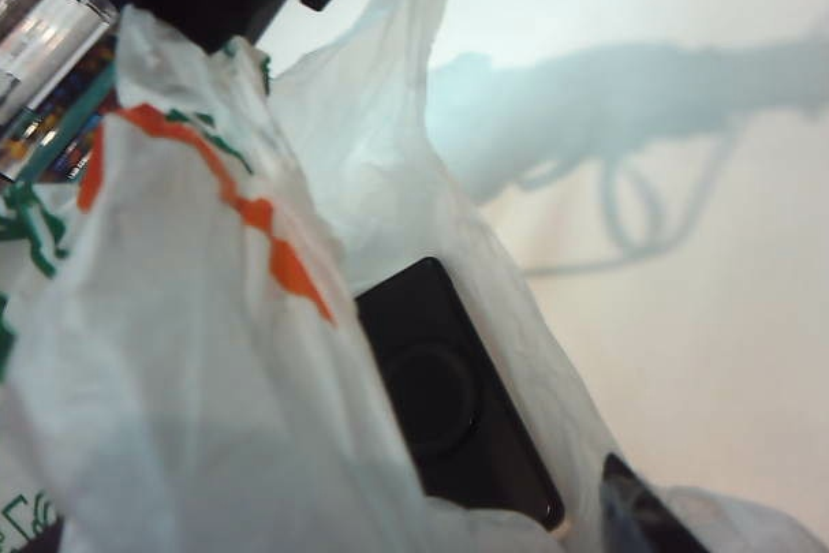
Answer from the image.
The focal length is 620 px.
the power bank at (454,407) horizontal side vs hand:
right
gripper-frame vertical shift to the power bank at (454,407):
13.5 cm down
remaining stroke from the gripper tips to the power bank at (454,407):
14.8 cm
